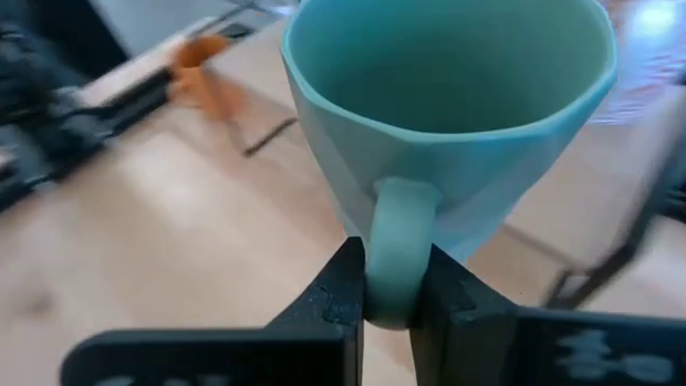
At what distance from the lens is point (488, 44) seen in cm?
12.7

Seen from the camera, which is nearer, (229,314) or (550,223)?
(550,223)

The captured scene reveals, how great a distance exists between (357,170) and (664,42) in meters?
0.221

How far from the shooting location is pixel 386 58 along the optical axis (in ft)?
0.443

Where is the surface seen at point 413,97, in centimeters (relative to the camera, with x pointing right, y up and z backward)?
(2.9, 3.9, -14.6)

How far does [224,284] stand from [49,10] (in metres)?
2.603

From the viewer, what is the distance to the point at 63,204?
0.499m

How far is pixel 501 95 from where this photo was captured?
0.132 m

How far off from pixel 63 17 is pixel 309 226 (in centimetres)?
262.9

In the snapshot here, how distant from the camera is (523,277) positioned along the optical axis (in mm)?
354

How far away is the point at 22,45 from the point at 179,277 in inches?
14.43

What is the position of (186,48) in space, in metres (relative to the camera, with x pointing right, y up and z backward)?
(-0.232, 0.215, -0.529)

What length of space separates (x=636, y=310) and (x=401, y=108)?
1.082 feet

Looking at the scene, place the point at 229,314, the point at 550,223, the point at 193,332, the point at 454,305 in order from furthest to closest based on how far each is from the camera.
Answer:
the point at 229,314, the point at 550,223, the point at 454,305, the point at 193,332

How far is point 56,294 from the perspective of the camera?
0.411m

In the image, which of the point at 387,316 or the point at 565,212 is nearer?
the point at 387,316

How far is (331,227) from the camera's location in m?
0.418

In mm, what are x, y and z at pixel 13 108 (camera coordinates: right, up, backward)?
(-437, 112, -473)

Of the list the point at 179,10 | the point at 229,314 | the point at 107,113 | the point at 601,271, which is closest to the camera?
the point at 601,271

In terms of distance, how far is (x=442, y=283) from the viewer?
2.91 inches

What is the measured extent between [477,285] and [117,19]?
3.710 m

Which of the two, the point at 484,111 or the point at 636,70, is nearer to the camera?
the point at 484,111

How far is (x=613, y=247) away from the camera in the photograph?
0.616ft
